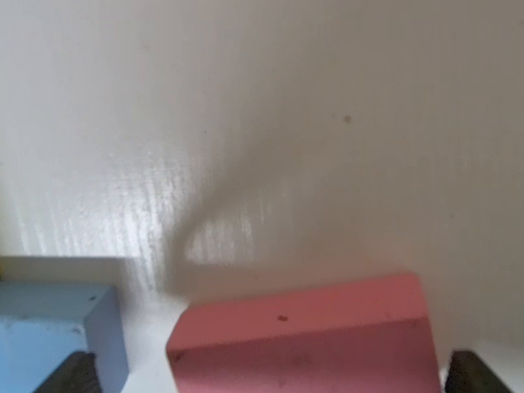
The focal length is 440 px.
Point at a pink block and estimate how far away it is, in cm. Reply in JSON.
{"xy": [314, 364], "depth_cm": 9.3}
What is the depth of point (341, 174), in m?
0.102
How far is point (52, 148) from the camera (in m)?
0.109
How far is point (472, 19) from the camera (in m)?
0.090
